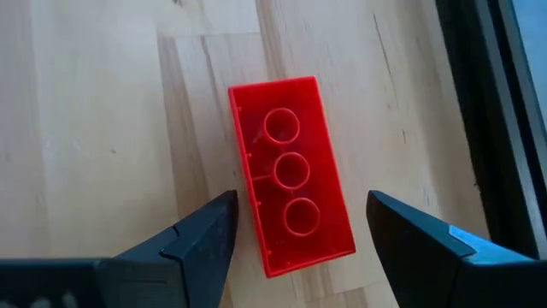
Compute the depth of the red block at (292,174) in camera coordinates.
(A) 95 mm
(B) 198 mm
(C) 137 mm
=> (A)
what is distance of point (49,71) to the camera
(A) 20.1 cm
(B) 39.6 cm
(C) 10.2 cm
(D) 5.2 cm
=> (C)
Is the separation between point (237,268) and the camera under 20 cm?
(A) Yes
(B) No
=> (A)
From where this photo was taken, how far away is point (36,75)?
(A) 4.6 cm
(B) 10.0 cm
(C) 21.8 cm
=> (B)
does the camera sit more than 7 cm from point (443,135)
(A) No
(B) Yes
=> (B)
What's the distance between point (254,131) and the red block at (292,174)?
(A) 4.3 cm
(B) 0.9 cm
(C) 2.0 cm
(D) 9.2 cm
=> (C)
